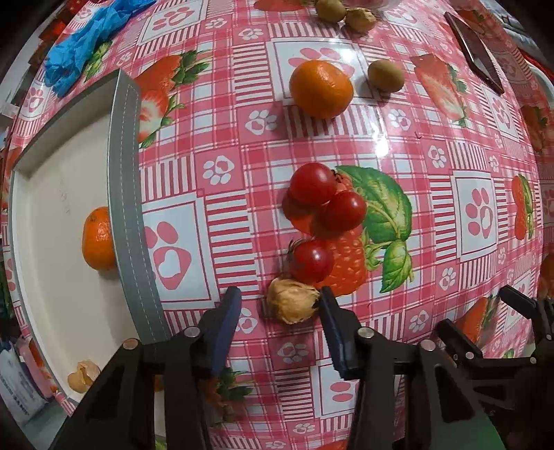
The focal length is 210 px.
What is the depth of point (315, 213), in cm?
12.2
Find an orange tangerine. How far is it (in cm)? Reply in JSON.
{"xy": [321, 88], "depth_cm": 8.9}
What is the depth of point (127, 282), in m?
0.09
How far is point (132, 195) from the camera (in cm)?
10.8
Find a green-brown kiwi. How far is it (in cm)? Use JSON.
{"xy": [385, 75], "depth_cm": 9.9}
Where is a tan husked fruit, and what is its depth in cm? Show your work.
Pixel: (293, 300)
Endpoints: (266, 293), (316, 311)
Apparent size = √((316 - 266)² + (311 - 293)²) = 53 px
Real size ≈ 3.0 cm
Depth = focal length × real size / apparent size = 210 × 3.0 / 53 = 11.9 cm
